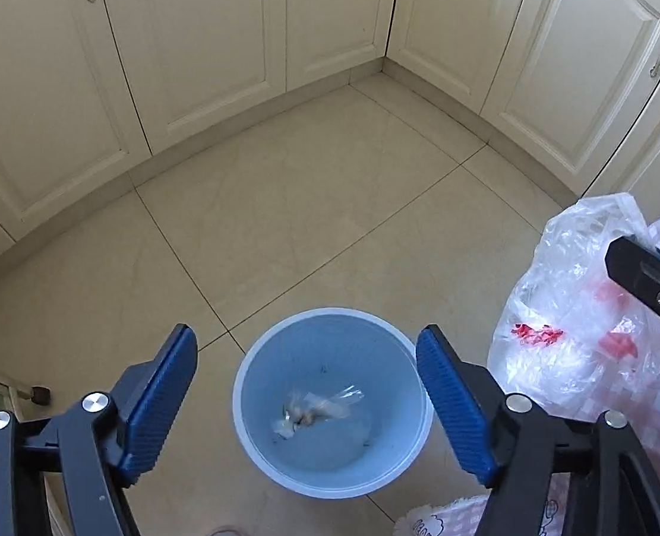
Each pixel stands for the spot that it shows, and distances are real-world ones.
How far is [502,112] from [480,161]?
168 mm

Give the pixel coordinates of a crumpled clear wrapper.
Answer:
(315,408)

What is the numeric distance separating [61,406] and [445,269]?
35.68 inches

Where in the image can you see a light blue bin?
(333,472)

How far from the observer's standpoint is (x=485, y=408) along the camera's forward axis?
7.8cm

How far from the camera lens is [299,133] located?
38.89 inches

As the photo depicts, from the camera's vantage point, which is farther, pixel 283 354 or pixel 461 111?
pixel 461 111

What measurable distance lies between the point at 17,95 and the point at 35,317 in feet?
1.67

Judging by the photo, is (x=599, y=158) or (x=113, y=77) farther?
(x=599, y=158)

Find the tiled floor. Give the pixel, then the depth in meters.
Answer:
(306, 218), 0.855 meters

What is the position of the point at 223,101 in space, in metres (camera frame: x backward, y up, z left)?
(-0.846, 0.425, 0.272)

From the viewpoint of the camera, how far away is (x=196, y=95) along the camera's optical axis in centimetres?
77.2

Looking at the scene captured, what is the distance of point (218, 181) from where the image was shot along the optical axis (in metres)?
0.88

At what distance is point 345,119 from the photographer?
3.405 feet

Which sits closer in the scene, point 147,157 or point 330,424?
point 330,424

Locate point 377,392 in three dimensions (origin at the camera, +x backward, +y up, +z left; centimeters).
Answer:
(-56.7, -20.2, -7.8)

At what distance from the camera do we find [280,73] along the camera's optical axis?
2.955 feet

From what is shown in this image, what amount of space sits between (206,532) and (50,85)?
888 mm

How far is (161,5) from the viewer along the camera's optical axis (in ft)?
1.73

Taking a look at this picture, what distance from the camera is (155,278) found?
744 millimetres
